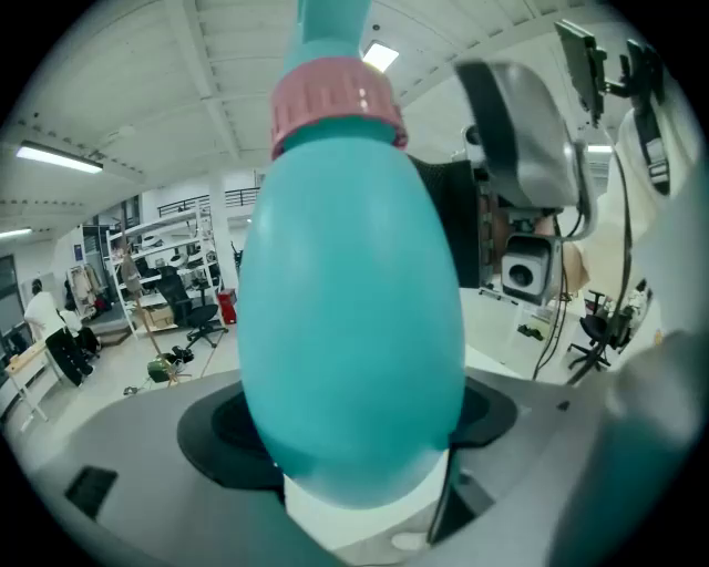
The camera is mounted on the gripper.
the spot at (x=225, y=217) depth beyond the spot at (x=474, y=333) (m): 0.5
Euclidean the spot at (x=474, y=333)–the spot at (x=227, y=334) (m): 3.7
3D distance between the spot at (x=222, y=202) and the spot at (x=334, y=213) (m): 3.7
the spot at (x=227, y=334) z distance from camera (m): 2.2
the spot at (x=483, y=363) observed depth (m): 0.5
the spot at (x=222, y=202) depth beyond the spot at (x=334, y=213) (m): 2.4
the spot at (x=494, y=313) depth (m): 2.3
